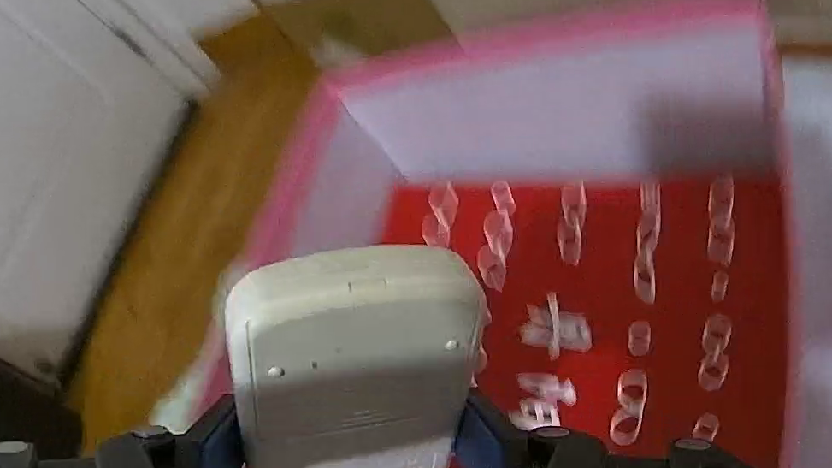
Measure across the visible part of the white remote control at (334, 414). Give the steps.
Physical size ≈ 4.4 cm
Endpoints: (237, 414), (462, 414)
Apparent size = 462 - 237 = 225 px
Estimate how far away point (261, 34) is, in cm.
141.3
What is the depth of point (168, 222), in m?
1.320
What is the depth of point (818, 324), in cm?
21.2
